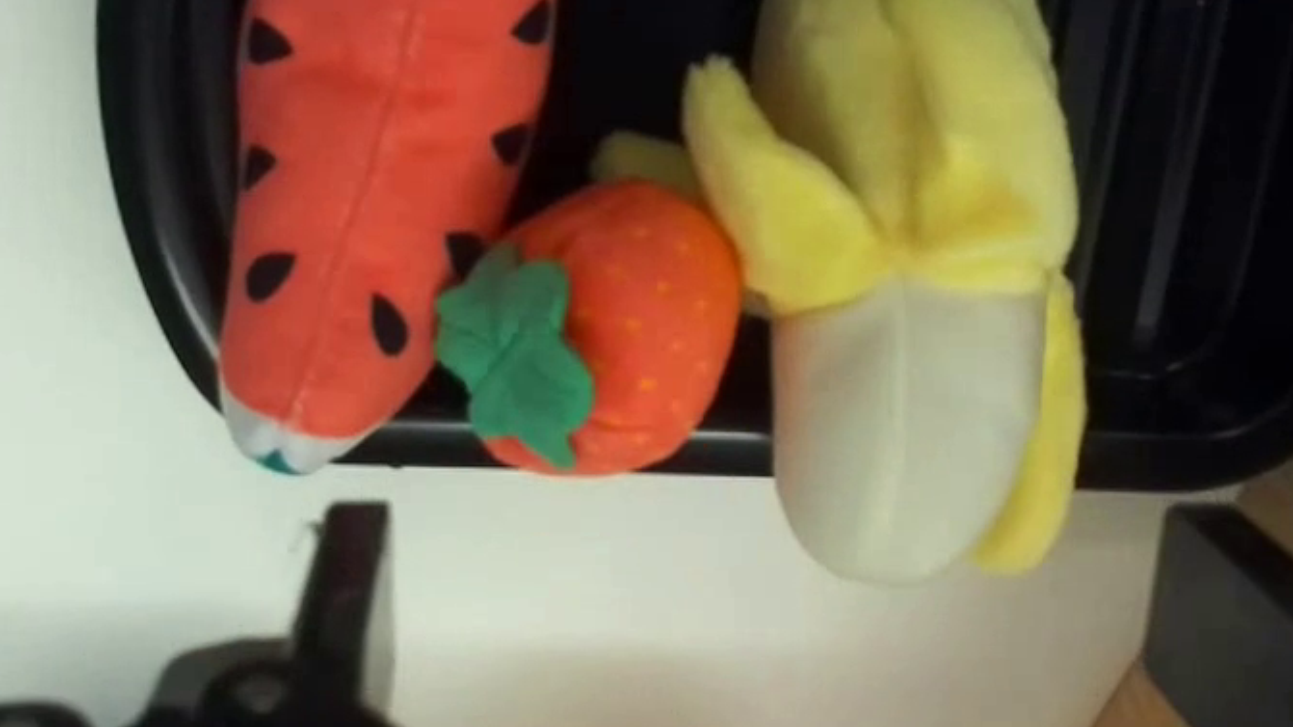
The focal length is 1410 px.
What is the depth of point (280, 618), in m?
0.334
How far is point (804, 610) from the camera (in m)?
0.330
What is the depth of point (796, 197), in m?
0.229
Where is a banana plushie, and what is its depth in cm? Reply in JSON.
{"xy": [877, 176], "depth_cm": 23.2}
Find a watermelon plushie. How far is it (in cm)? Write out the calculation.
Position in the image: (397, 31)
Edge pixels: (239, 59), (544, 89)
Size in pixels = sqrt((544 - 239)^2 + (89 - 59)^2) = 306 px
Physical size ≈ 5.4 cm
Distance = focal length * physical size / size in pixels = 1410 * 5.4 / 306 = 24.9 cm
